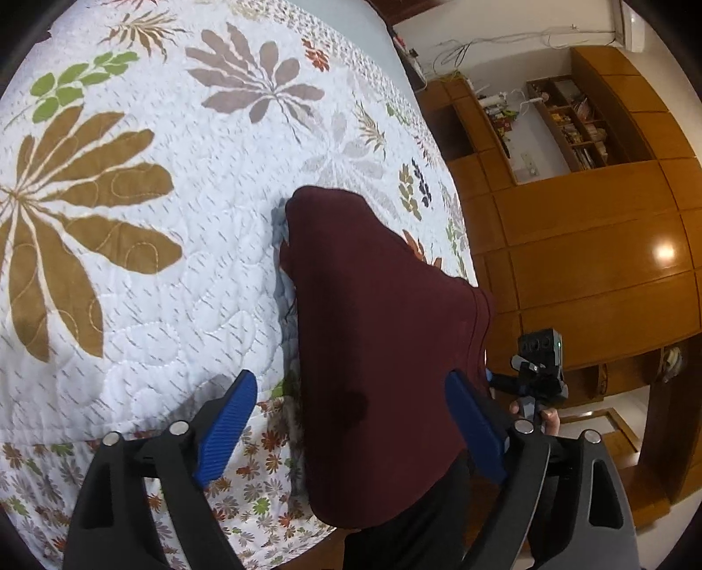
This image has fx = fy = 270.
**Question:** I'd like the distance from the camera to point (187, 305).
A. 19.0 centimeters
B. 11.0 centimeters
C. 32.5 centimeters
**Answer:** B.

**Question:** How far apart are point (313, 344) and point (450, 126) in real space, point to point?
A. 119.3 centimeters
B. 68.3 centimeters
C. 208.4 centimeters
D. 39.1 centimeters
**Answer:** C.

**Question:** Could you tell me how far apart point (489, 461) and point (289, 162) really are?
A. 22.2 centimeters
B. 14.7 centimeters
**Answer:** A.

**Question:** I need to know if point (293, 251) is closer than 8 centimeters to the camera.
A. Yes
B. No
**Answer:** B.

